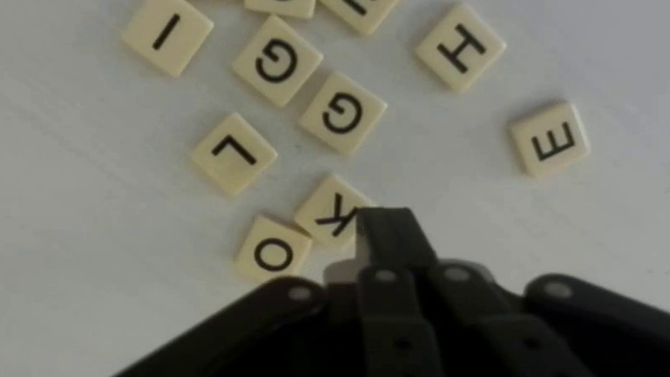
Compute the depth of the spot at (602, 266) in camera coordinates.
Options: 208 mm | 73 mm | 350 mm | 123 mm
208 mm

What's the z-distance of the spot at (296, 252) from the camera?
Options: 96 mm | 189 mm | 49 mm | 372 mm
189 mm

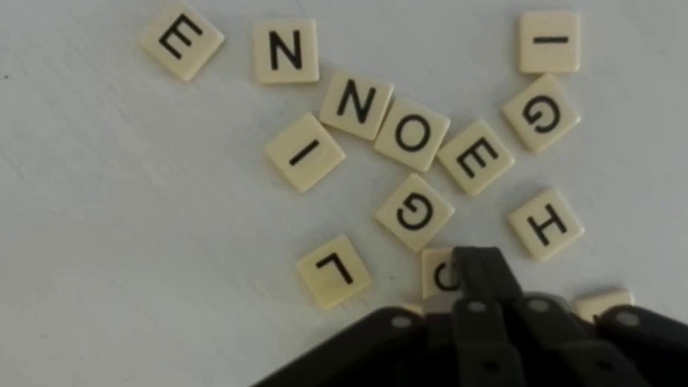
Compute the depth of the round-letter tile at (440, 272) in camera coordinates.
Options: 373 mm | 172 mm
172 mm

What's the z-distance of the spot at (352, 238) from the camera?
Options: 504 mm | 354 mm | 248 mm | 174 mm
174 mm

